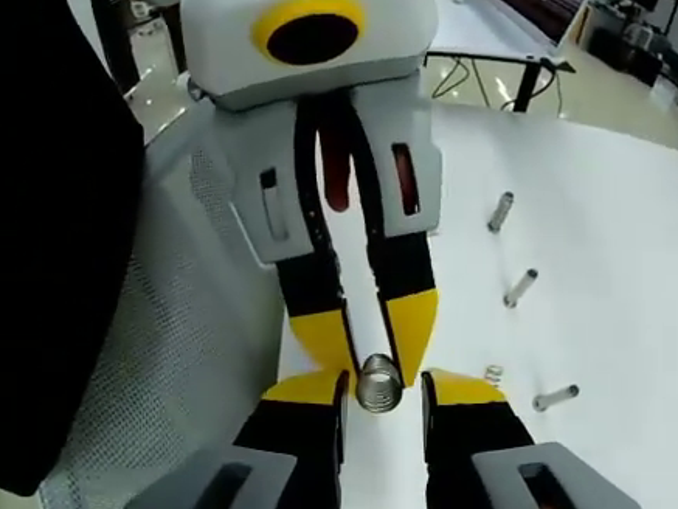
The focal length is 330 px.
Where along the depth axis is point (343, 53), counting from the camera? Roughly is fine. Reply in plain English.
The depth of point (343, 53) is 0.08 meters.
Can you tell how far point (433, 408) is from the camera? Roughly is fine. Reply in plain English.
Point (433, 408) has a depth from the camera of 0.08 meters.
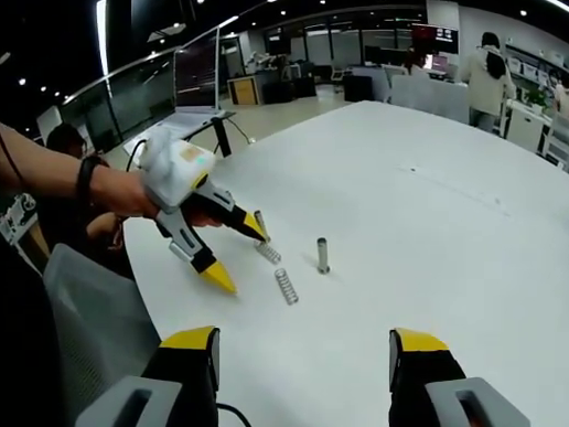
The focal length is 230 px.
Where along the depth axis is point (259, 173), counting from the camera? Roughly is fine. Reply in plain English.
The depth of point (259, 173) is 0.57 meters.
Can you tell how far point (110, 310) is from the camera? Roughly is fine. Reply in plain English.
Point (110, 310) has a depth from the camera of 0.26 meters.
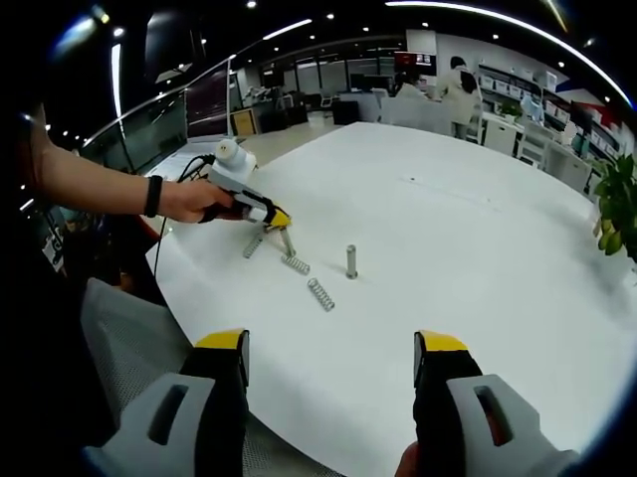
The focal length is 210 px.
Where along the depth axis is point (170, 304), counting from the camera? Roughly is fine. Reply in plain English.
The depth of point (170, 304) is 0.30 meters.
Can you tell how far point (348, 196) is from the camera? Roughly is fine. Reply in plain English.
Point (348, 196) has a depth from the camera of 0.48 meters.
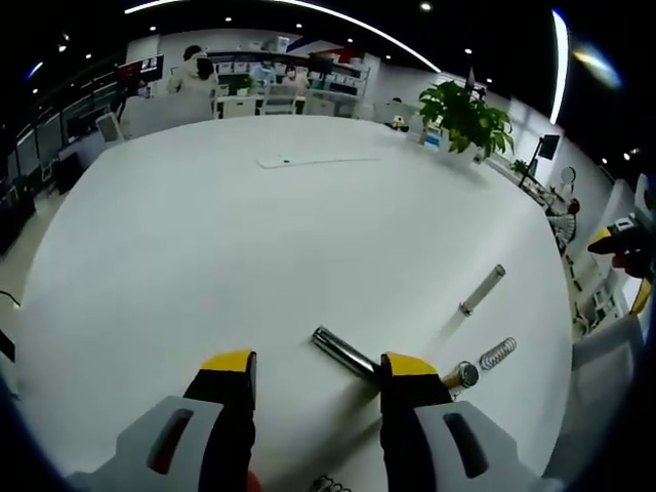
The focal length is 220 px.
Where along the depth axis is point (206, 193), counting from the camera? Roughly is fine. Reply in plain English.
The depth of point (206, 193) is 0.25 meters.
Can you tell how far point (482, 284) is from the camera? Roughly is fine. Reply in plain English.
Point (482, 284) has a depth from the camera of 0.15 meters.
